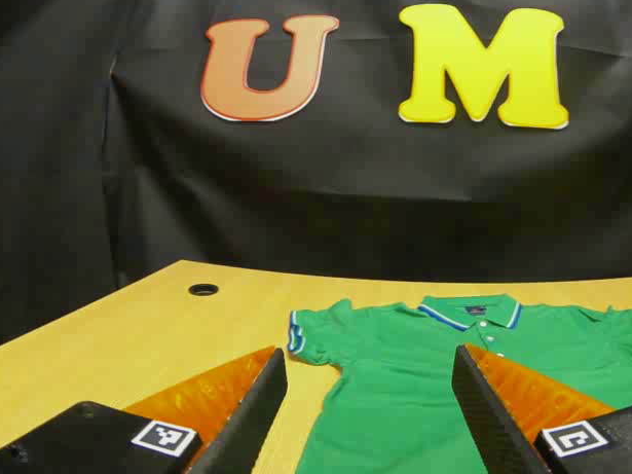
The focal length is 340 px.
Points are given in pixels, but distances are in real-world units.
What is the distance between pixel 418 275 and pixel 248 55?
646 mm

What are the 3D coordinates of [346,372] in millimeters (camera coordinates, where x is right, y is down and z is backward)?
(26, 159, -313)

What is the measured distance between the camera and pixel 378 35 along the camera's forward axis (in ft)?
1.73

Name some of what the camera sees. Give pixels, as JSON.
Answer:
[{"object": "wooden tabletop", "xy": [127, 337]}, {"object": "green shirt", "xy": [414, 400]}]

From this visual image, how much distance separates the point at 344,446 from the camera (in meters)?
0.21

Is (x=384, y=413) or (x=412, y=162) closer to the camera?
(x=384, y=413)

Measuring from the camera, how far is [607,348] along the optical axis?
10.76 inches

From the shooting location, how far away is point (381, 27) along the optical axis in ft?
1.70

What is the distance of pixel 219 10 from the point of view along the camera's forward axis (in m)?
0.58

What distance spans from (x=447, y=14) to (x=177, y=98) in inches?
24.31

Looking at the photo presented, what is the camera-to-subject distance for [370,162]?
0.60 m

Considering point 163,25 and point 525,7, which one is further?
point 163,25

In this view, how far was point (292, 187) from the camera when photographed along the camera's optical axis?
652 millimetres

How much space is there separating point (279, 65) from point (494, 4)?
48.1 cm

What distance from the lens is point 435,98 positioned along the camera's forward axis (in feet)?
1.76

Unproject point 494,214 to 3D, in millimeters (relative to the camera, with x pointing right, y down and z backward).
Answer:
(351, -44, -579)

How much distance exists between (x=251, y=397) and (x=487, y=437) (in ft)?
0.26
